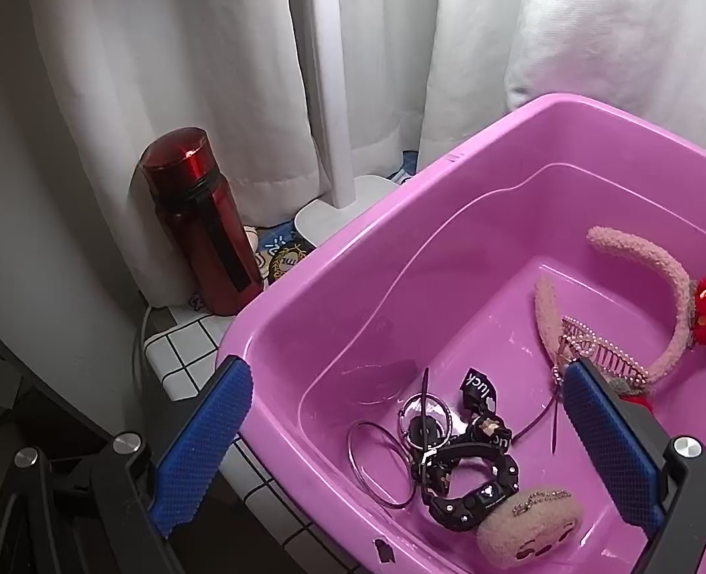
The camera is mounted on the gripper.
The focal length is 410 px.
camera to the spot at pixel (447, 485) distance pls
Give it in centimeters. 27.3cm.
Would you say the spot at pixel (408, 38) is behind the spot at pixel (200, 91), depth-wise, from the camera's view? Yes.
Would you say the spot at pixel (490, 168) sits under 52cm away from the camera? Yes.
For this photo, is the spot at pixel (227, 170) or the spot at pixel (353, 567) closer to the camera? The spot at pixel (353, 567).
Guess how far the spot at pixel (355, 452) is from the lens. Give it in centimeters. 29.9cm.
